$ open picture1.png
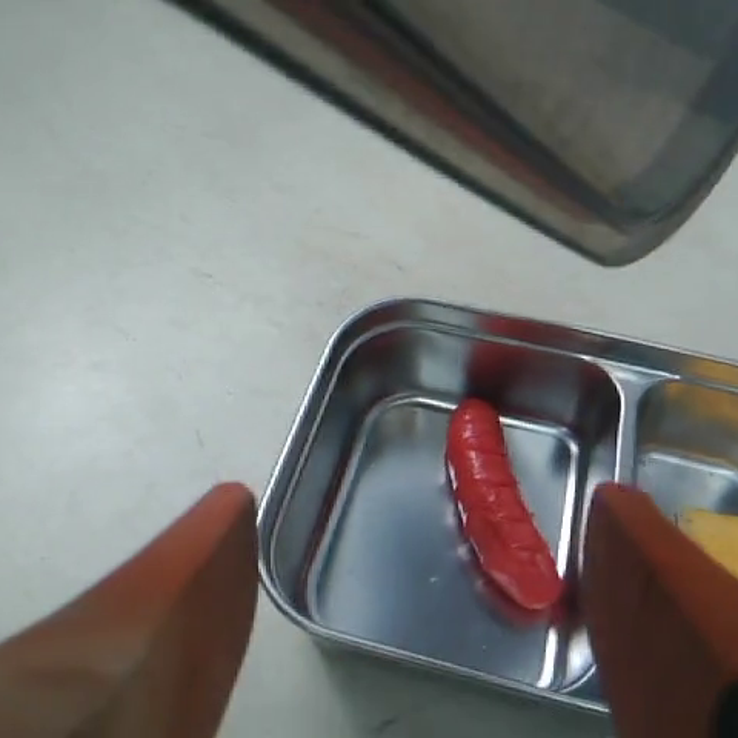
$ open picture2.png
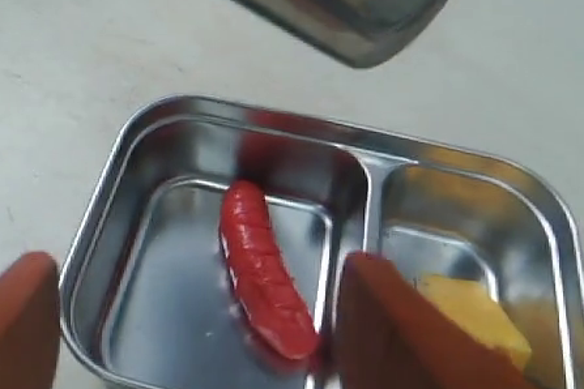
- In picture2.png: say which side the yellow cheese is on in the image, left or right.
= right
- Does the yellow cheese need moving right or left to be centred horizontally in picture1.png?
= left
